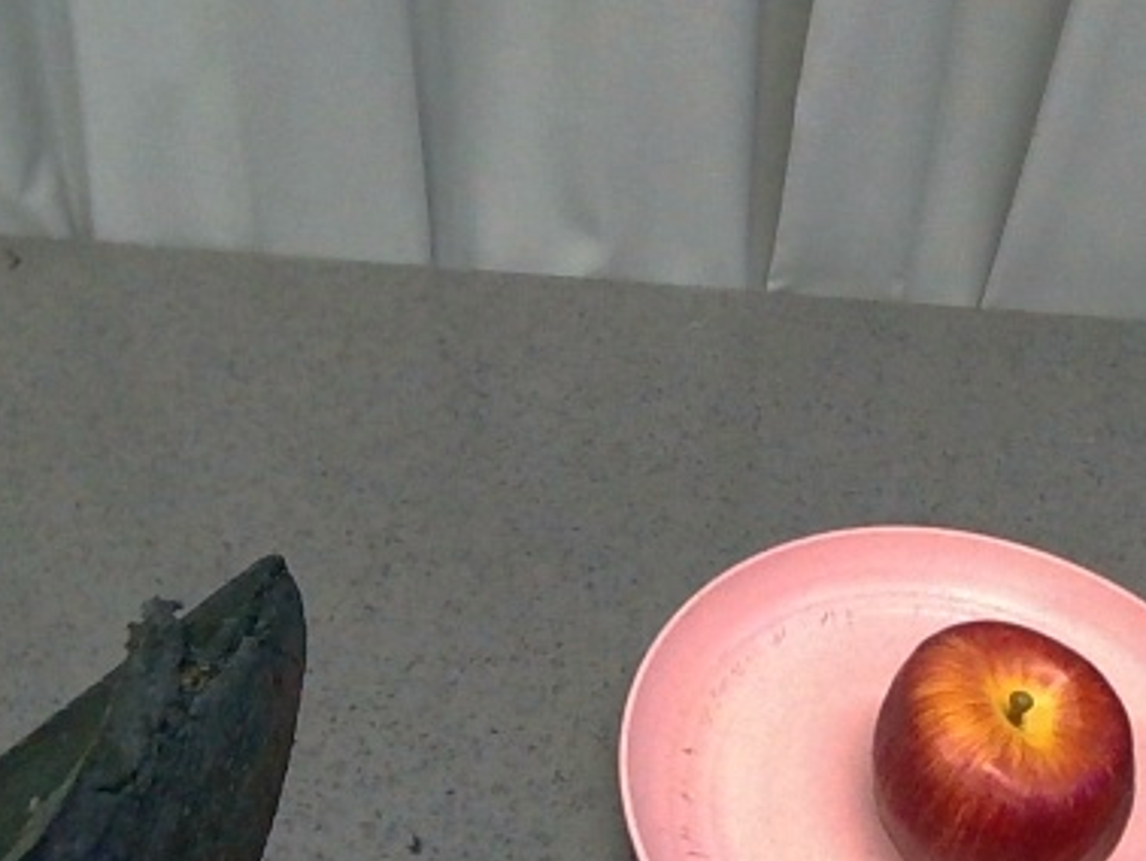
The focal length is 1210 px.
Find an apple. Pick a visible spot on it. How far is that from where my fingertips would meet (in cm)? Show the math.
Where the fingertips would meet: pixel (804, 595), depth ≈ 10.2 cm
Apple: pixel (1005, 750), depth ≈ 34.5 cm
Forward = object depth − fingertip depth = 34.5 − 10.2 = 24.3 cm
Right of the fingertips ≈ 8.2 cm
Down from the fingertips ≈ 8.9 cm
Total distance = √(forward² + right² + down²) = √(24.3² + 8.2² + 8.9²) = 27.1 cm
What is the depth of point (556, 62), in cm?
65.1
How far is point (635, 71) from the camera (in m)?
0.648
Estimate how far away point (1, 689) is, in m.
0.440
